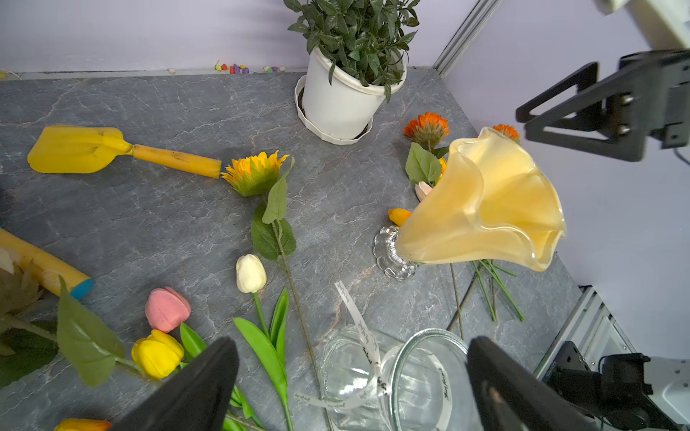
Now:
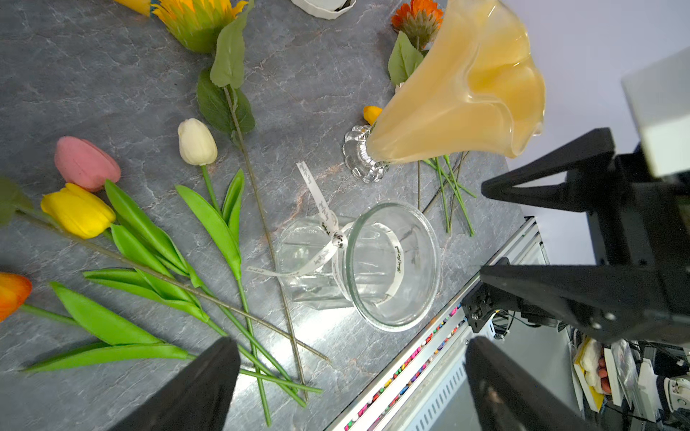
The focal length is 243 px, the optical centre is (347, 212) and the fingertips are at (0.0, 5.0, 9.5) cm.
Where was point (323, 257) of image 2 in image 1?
[368, 393]
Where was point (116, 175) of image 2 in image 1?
[187, 314]
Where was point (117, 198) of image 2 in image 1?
[186, 336]
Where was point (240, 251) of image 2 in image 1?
[286, 373]
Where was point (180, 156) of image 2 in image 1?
[237, 287]
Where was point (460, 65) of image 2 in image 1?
[468, 201]
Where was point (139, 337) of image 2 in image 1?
out of view
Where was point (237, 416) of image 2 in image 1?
out of view
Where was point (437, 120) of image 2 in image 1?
[459, 237]
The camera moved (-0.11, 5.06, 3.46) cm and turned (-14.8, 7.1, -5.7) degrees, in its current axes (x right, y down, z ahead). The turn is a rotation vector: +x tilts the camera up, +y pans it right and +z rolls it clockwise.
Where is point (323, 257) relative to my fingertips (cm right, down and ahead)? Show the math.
In image 1: (368, 393)
Lens distortion: small, but non-square pixels can throw off triangulation
Depth ≈ 19.5 cm
Right of the camera ≈ -1.9 cm
Down from the camera ≈ 3.4 cm
Offset = (right, down, depth) - fingertips = (-1.9, 3.4, 19.5) - (0.0, 5.0, 9.5) = (-1.9, -1.6, 10.0) cm
Between the fingers? no
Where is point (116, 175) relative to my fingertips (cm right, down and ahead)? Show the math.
In image 1: (187, 314)
Lens distortion: small, but non-square pixels can throw off triangulation
Depth ≈ 22.6 cm
Right of the camera ≈ -21.6 cm
Down from the camera ≈ -3.2 cm
Offset = (right, down, depth) - fingertips = (-21.6, -3.2, 22.6) - (0.0, 5.0, 9.5) = (-21.6, -8.2, 13.1) cm
Between the fingers? no
